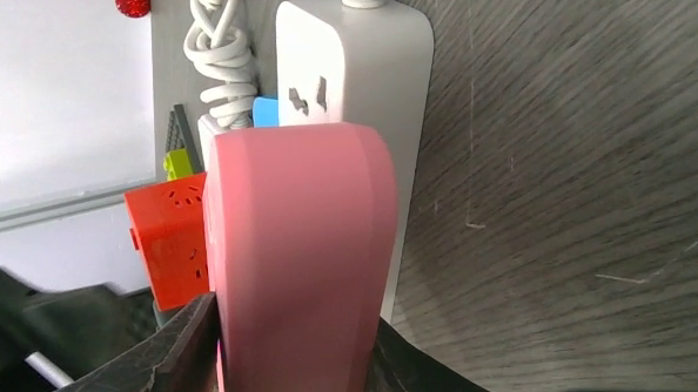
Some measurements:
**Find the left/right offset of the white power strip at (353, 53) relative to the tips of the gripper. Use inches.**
My estimate is 0.8 in right.

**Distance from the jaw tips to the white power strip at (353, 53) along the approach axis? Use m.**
Approximately 0.051 m.

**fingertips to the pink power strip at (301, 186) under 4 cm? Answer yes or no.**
no

